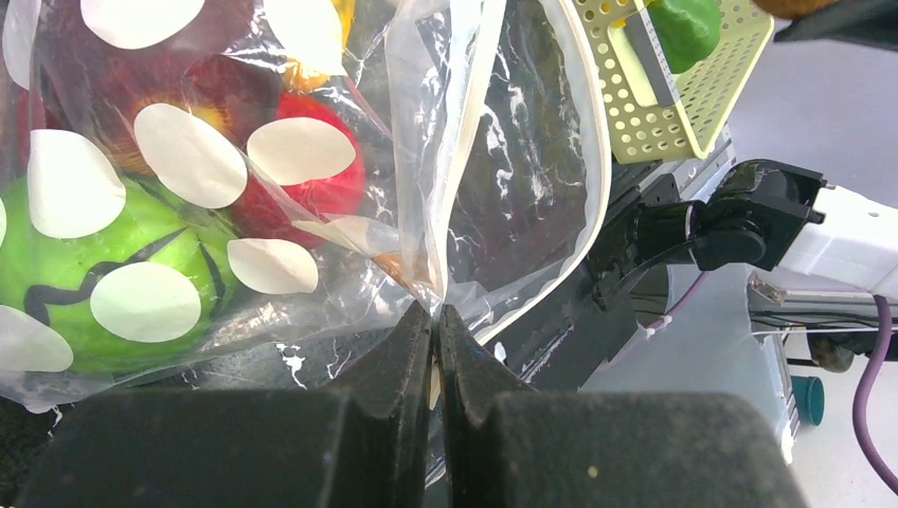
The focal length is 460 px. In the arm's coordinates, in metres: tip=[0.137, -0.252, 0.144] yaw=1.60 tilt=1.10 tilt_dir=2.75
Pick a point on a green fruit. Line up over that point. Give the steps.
Green fruit: pixel (54, 269)
Going straight down, the gripper lands at: (367, 309)
Offset right in the image ≈ -0.098 m
Offset up in the image ≈ 0.013 m
Image right, in the arm's axes = (cos(yaw), sin(yaw)) = (cos(1.60), sin(1.60)) = (-0.029, 1.000)
Image up, in the arm's axes = (-sin(yaw), cos(yaw)) = (-1.000, -0.029)
Move = offset right * image right + offset up * image up = -0.098 * (-0.029, 1.000) + 0.013 * (-1.000, -0.029) = (-0.010, -0.098) m
Goal = tip + move = (0.137, -0.252) + (-0.010, -0.098) = (0.127, -0.350) m
Length of the move = sqrt((-0.010)^2 + (-0.098)^2) = 0.099 m
Lined up to begin with (within 0.02 m)? 0.099 >= 0.02, so no
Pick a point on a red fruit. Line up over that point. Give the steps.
Red fruit: pixel (328, 196)
Going straight down, the gripper lands at: (367, 309)
Offset right in the image ≈ -0.036 m
Offset up in the image ≈ 0.034 m
Image right, in the arm's axes = (cos(yaw), sin(yaw)) = (cos(1.60), sin(1.60)) = (-0.029, 1.000)
Image up, in the arm's axes = (-sin(yaw), cos(yaw)) = (-1.000, -0.029)
Move = offset right * image right + offset up * image up = -0.036 * (-0.029, 1.000) + 0.034 * (-1.000, -0.029) = (-0.033, -0.037) m
Goal = tip + move = (0.137, -0.252) + (-0.033, -0.037) = (0.104, -0.289) m
Length of the move = sqrt((-0.033)^2 + (-0.037)^2) = 0.050 m
Lined up to begin with (within 0.02 m)? 0.050 >= 0.02, so no
